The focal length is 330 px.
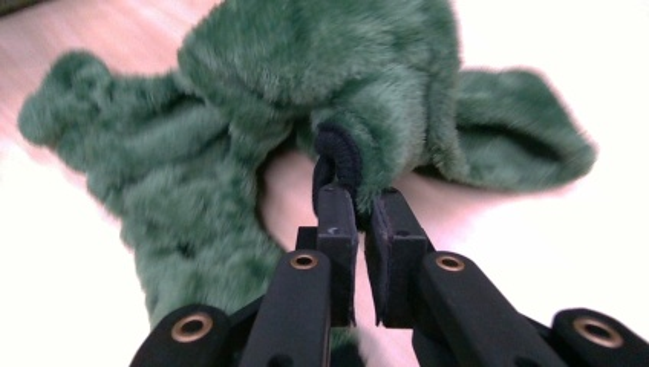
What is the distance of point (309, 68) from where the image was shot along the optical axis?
10.5 cm

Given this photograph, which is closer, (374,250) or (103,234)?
(374,250)

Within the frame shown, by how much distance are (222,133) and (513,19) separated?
24.7 centimetres

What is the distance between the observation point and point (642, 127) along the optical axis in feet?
0.660

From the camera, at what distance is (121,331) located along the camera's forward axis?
5.73 inches

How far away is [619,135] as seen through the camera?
0.198 meters

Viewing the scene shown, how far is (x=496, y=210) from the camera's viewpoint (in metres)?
0.173

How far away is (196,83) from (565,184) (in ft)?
0.623

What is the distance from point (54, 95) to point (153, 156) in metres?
0.084

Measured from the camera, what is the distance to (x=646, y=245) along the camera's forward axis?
162 millimetres

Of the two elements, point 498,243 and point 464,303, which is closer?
point 464,303

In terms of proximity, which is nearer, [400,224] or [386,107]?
[400,224]

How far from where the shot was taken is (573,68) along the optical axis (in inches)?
9.01

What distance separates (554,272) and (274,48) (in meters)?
0.160

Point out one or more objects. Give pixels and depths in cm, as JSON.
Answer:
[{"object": "garment", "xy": [306, 69], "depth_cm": 10.5}]

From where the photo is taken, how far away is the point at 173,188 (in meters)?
0.134

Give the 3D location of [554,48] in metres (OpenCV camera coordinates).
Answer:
(0.169, -0.100, 0.241)

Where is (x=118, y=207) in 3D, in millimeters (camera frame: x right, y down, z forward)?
(-88, 10, 142)
